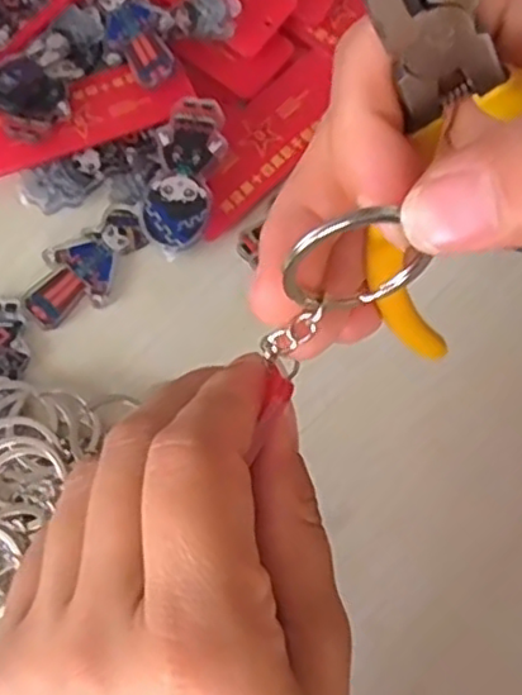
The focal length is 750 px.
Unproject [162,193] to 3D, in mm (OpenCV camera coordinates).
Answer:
(-34, -54, 266)

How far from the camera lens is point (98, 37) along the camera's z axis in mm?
284

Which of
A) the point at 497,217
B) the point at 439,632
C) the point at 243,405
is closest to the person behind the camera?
the point at 497,217

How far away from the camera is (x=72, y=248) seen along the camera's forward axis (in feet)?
0.873

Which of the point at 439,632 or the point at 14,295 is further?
the point at 14,295

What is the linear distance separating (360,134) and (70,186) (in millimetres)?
160

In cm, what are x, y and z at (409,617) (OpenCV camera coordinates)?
(4.7, 8.5, 23.3)

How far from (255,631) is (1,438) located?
0.138 metres

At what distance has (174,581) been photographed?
0.131 meters

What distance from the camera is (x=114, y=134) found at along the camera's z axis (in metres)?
0.275

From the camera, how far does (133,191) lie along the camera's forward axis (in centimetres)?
27.4

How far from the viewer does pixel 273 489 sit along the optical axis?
160mm

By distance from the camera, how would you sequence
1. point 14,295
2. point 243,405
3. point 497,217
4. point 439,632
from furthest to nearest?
point 14,295 > point 439,632 > point 243,405 > point 497,217

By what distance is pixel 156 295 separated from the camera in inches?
10.41

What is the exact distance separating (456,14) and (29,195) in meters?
0.183

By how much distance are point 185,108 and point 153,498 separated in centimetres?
17.0

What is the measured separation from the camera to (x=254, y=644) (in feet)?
0.421

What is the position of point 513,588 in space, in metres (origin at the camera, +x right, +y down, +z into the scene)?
(0.080, 0.077, 0.237)

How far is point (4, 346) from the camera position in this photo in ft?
0.837

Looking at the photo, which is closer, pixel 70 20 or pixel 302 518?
pixel 302 518

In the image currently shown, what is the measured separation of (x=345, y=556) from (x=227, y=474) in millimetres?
111

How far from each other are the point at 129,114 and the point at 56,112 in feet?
0.085
